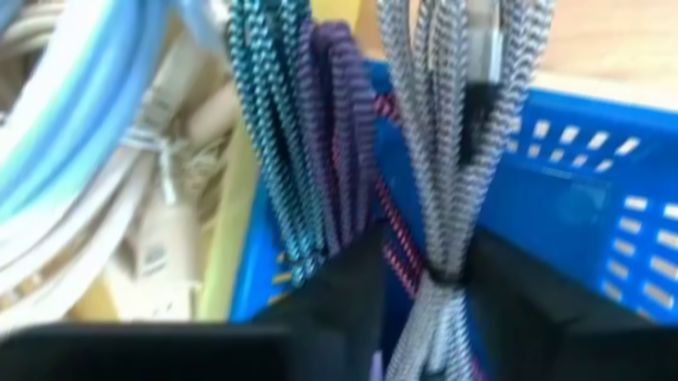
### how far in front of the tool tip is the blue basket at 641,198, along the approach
about 1.6 cm

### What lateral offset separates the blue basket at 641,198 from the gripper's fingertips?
right 6.6 cm

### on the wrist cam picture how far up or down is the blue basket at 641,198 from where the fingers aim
up 0.5 cm

